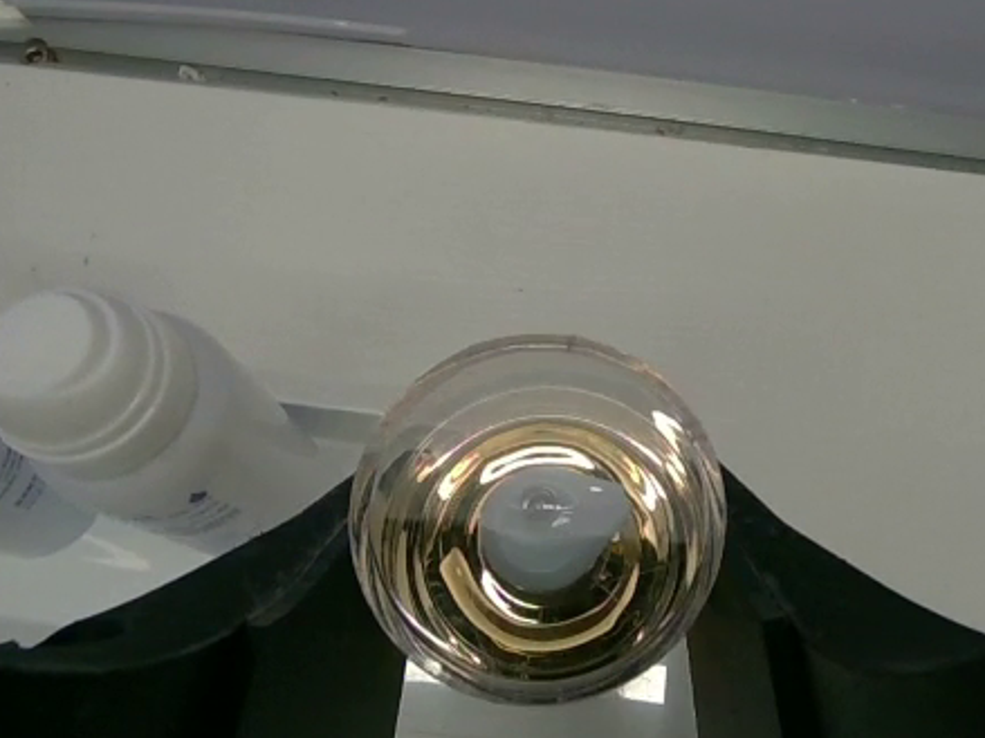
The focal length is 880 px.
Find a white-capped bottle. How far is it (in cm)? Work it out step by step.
Location: (142, 422)
Edge pixels: (68, 497), (218, 346)
Size in pixels = √((218 − 68)² + (497 − 346)²) = 213 px
Real size ≈ 4.0 cm
Distance from the camera = focal length × real size / size in pixels = 880 × 4.0 / 213 = 16.5 cm
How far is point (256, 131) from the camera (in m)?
0.342
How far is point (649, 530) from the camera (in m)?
0.104
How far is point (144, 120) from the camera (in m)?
0.342
